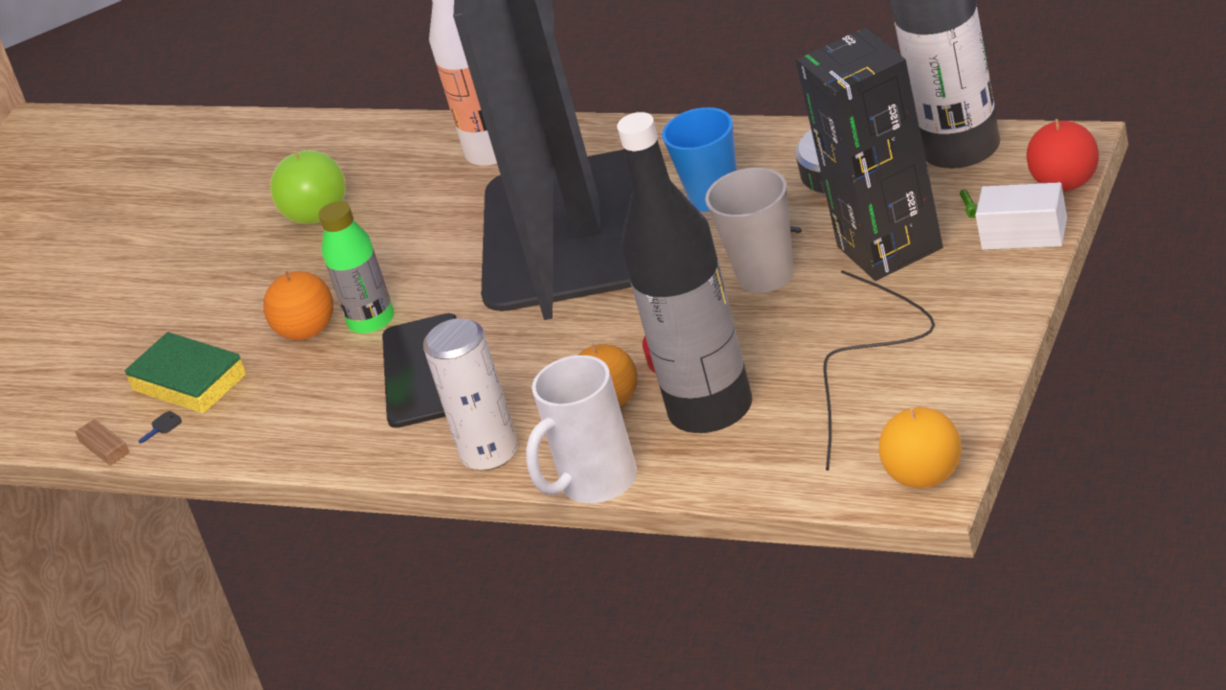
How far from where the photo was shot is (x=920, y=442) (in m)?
2.53

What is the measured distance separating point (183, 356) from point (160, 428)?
0.08 metres

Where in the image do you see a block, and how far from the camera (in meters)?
[102,442], 2.850 meters

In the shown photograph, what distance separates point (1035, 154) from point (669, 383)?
42.1cm

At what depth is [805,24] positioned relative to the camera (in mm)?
4917

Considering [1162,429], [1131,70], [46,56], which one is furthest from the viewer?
[46,56]

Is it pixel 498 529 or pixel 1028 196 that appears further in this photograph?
pixel 498 529

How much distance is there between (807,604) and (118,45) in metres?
2.03

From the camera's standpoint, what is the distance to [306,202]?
304.2 cm

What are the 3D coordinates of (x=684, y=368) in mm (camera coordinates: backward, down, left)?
(-2646, 20, -61)

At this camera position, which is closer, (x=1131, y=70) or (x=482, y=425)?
(x=482, y=425)

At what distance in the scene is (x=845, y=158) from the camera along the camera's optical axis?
273.0 cm

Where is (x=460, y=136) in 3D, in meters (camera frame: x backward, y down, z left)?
(-3.094, -0.207, 0.152)

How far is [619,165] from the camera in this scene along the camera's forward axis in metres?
3.03

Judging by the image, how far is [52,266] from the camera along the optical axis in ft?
10.26

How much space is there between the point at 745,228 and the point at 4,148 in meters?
0.96

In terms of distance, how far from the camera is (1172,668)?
3.63 m

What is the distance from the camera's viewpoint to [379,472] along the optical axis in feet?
9.01
